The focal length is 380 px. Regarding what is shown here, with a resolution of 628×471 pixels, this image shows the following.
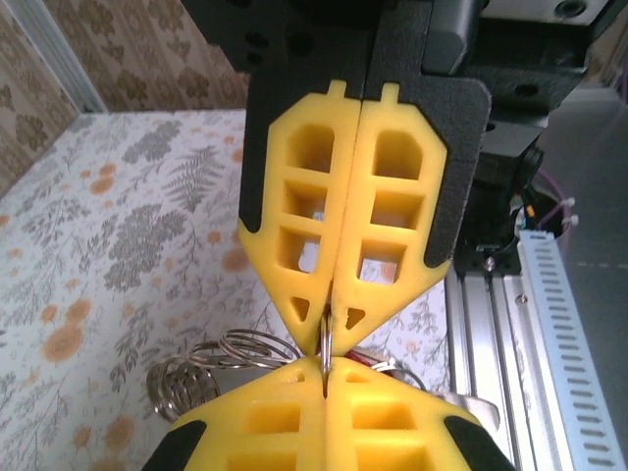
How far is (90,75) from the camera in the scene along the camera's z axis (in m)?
0.797

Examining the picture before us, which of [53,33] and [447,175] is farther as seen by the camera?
[53,33]

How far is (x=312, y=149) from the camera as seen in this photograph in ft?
0.311

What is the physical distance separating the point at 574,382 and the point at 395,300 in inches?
14.30

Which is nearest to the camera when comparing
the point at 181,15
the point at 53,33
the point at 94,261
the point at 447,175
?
the point at 447,175

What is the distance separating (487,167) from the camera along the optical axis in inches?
15.33

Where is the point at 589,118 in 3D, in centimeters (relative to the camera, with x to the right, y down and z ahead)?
(42.6, -18.4, 59.2)

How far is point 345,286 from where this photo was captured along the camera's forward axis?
9.0 cm

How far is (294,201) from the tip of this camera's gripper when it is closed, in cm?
4.4

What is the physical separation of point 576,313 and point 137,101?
0.879 meters

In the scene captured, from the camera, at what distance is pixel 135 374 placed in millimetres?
407

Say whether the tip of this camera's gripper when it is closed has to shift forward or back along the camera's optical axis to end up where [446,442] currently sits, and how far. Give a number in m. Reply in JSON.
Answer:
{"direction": "back", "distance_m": 0.036}

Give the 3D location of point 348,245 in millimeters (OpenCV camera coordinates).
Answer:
(7, 2, 88)

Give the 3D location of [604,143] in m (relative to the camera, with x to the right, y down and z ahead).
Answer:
(0.418, -0.134, 0.550)

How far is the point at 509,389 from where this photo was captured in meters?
0.354

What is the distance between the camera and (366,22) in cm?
8.3

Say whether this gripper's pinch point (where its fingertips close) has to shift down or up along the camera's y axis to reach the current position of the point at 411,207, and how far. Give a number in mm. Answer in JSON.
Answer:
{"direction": "up", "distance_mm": 41}

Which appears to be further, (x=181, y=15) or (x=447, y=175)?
(x=181, y=15)

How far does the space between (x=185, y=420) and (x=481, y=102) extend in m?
0.082

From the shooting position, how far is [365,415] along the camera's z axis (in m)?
0.072

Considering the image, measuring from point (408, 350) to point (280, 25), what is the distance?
0.358 metres

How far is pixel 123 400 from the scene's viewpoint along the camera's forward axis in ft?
1.279

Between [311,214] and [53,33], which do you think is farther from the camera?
[53,33]

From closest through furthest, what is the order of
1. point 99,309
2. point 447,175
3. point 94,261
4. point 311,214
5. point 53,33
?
point 447,175 → point 311,214 → point 99,309 → point 94,261 → point 53,33

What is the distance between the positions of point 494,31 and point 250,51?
0.064 metres

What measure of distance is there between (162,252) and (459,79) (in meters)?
0.502

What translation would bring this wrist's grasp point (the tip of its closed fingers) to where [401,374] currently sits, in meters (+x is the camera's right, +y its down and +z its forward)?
(0.081, 0.101, 0.280)
